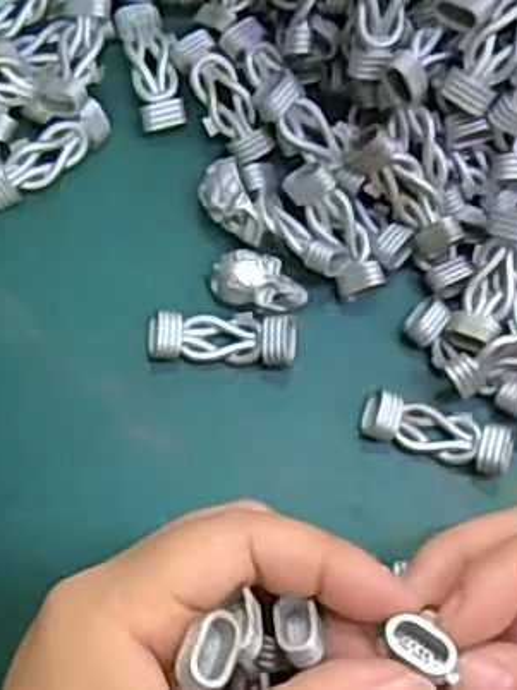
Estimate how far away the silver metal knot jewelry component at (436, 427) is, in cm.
29.6
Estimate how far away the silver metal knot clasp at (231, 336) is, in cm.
30.2
